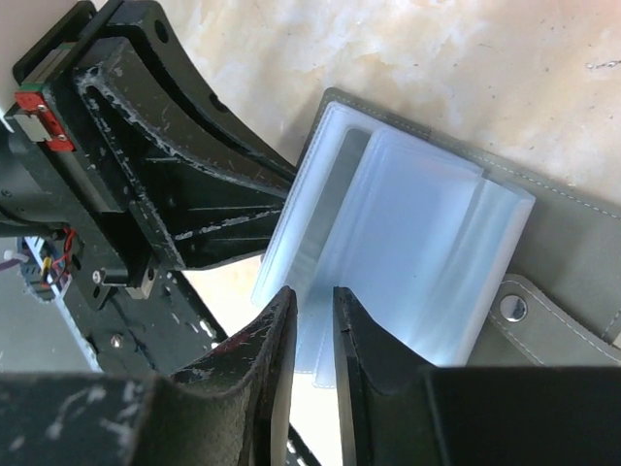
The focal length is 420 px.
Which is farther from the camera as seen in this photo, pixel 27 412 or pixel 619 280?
pixel 619 280

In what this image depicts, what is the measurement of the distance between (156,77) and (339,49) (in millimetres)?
101

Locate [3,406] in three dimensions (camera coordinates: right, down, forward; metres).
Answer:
(-0.023, 0.013, 0.032)

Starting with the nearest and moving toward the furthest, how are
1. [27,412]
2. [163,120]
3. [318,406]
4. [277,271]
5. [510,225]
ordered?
[27,412] < [163,120] < [510,225] < [277,271] < [318,406]

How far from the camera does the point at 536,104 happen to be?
0.538ft

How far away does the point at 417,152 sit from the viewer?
0.166m

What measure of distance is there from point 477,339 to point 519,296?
26 mm

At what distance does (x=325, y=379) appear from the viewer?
6.82 inches

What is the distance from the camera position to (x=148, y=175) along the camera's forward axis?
156 mm

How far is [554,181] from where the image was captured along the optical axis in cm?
16.1

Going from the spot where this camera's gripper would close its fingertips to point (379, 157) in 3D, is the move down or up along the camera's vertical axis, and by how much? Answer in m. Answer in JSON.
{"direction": "up", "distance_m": 0.051}

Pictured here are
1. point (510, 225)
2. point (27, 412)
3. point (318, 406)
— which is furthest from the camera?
point (318, 406)

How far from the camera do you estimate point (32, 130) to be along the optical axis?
124 millimetres

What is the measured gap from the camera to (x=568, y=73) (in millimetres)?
157

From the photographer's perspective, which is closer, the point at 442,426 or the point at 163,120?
the point at 442,426

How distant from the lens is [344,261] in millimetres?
166

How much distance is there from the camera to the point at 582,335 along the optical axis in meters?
0.157

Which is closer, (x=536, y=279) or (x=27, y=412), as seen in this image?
(x=27, y=412)

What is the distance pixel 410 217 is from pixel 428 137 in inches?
1.78

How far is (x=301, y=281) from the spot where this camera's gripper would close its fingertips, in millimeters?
27

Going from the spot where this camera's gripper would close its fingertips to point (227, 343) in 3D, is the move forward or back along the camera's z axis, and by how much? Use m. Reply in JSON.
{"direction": "back", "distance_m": 0.055}

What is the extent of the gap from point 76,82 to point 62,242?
27.7 cm

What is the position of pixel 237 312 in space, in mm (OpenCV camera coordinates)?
(-45, 49, 261)

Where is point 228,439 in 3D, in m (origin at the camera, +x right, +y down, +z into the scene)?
(-0.010, 0.026, 0.052)

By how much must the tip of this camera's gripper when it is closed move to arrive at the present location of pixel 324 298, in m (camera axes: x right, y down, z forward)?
(0.004, 0.005, 0.019)

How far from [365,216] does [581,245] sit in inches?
3.32

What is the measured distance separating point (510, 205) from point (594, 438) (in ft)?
0.475
